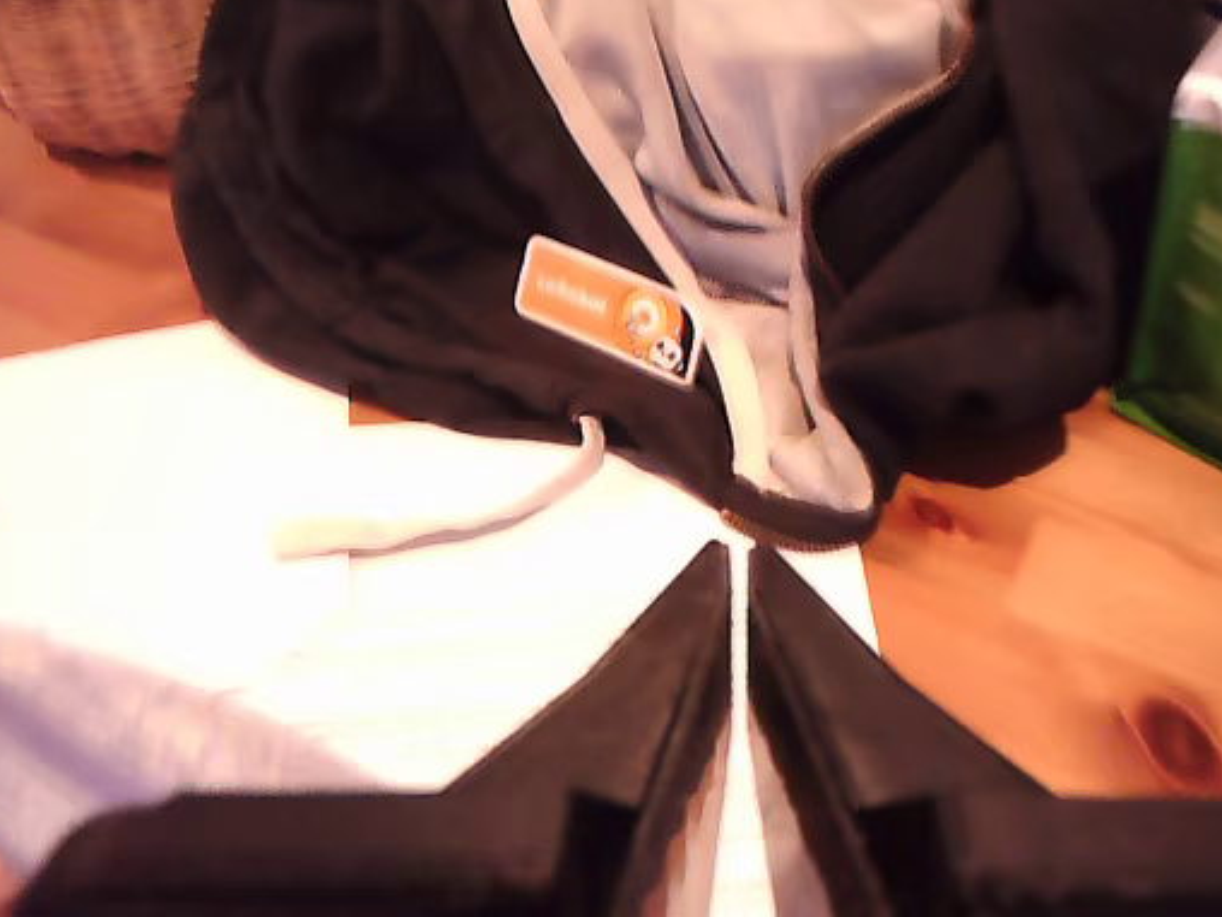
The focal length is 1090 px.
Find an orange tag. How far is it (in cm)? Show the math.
Pixel: (604, 306)
Edges: (595, 348), (630, 271)
Size in pixels = sqrt((630 - 595)^2 + (348 - 271)^2) = 85 px
Physical size ≈ 3.7 cm
Distance = focal length * physical size / size in pixels = 1090 * 3.7 / 85 = 47.4 cm
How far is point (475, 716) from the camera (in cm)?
33.5
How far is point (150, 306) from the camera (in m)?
0.508
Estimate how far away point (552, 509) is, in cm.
40.1
